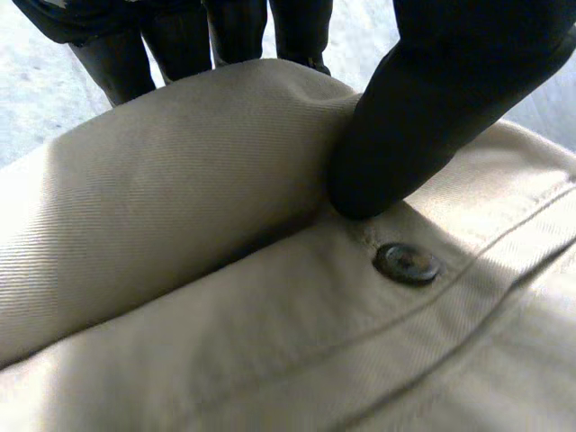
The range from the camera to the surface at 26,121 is 51.3 cm.
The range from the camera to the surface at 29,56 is 52.8 cm.
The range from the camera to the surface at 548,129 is 110.8 cm.
